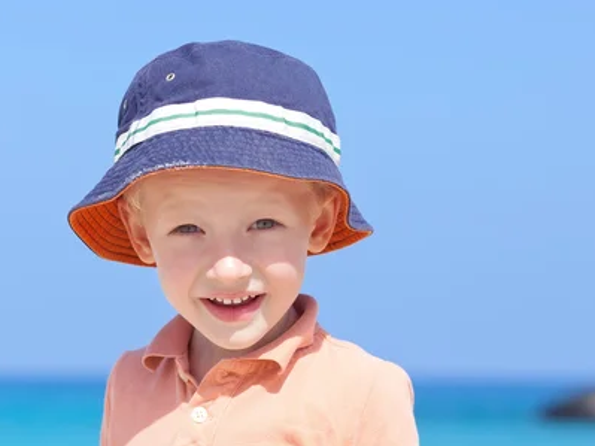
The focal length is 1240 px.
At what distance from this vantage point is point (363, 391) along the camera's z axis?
211 cm

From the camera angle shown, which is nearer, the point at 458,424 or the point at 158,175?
the point at 158,175

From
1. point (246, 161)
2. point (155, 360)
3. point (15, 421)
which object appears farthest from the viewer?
point (15, 421)

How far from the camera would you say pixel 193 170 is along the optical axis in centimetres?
205

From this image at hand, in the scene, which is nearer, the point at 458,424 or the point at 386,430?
the point at 386,430

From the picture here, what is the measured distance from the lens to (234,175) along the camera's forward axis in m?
2.05

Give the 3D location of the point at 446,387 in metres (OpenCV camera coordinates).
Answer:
(6.50, 7.15, 54.10)

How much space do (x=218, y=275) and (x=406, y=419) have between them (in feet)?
1.35

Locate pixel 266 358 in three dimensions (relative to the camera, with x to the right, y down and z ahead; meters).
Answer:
(-0.05, 0.23, 2.11)

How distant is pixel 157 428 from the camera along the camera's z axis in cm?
219

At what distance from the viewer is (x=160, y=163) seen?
2.01 m

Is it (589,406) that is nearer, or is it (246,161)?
(246,161)

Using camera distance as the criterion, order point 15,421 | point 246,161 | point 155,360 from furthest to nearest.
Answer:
point 15,421, point 155,360, point 246,161

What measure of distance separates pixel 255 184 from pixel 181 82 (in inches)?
8.6

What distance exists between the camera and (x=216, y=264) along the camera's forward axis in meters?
2.05

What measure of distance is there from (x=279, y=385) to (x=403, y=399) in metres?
0.22

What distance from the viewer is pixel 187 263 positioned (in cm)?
209

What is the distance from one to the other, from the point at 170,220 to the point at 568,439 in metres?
19.1

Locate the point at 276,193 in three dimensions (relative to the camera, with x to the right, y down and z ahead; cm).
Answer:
(-3, -5, 207)

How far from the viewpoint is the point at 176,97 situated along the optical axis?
2093mm

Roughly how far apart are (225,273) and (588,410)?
76.5 ft

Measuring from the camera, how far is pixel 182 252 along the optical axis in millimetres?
2093

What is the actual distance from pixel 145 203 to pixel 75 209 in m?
0.14
